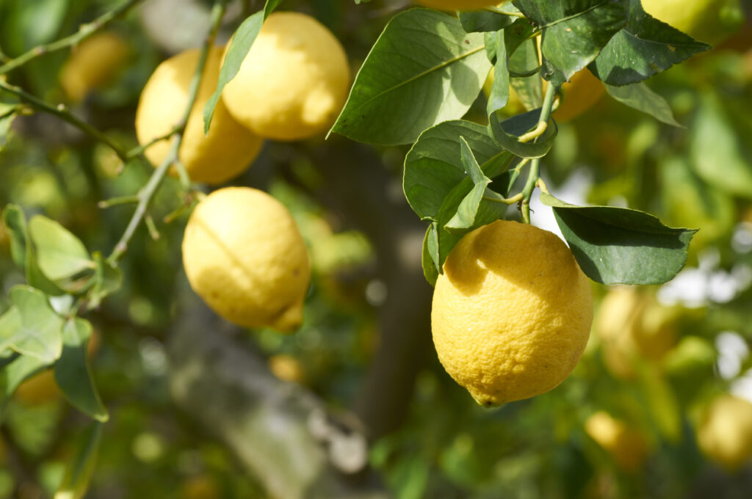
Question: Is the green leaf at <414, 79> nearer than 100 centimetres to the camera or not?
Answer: Yes.

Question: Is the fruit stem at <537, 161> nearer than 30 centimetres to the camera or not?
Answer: No.

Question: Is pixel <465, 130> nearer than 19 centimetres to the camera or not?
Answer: No.

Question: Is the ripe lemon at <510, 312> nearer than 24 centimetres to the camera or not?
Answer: No.

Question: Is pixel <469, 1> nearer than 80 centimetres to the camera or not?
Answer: Yes.

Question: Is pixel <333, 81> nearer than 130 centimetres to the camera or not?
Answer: Yes.

